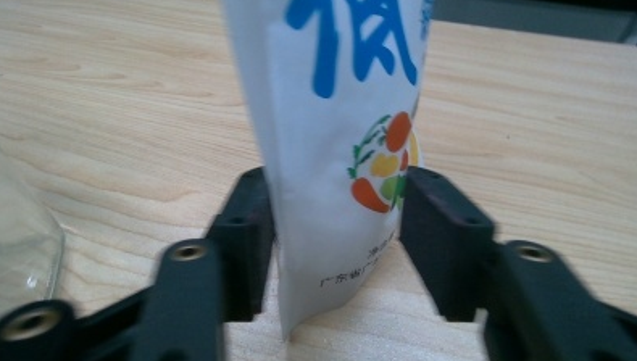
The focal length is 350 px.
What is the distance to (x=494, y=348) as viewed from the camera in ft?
0.216

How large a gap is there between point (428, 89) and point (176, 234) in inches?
8.59

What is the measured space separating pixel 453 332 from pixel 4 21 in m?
0.523

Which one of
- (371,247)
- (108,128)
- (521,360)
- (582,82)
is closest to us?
(521,360)

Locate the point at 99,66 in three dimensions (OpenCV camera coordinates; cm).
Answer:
(-19.4, -10.1, 30.4)

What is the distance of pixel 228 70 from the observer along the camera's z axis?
303 mm

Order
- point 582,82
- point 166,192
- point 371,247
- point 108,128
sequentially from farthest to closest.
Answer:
point 582,82
point 108,128
point 166,192
point 371,247

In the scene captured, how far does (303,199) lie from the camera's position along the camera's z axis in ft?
0.279

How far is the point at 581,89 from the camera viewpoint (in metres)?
0.289

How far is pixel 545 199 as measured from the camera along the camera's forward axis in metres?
0.197

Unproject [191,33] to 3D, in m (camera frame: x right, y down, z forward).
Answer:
(-0.134, -0.155, 0.363)

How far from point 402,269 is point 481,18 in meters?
1.515

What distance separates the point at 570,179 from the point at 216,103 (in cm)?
23.8

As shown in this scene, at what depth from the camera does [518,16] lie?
1.318 meters

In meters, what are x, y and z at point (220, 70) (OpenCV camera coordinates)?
(-0.086, -0.096, 0.303)

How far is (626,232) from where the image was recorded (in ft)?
0.594

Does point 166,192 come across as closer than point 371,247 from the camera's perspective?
No

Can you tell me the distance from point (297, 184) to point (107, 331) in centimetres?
4.7

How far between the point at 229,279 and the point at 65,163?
0.196 m

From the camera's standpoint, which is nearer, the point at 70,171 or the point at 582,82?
the point at 70,171

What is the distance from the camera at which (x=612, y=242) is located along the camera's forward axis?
176mm

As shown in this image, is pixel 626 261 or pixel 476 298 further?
pixel 626 261

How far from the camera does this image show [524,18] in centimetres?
130.9
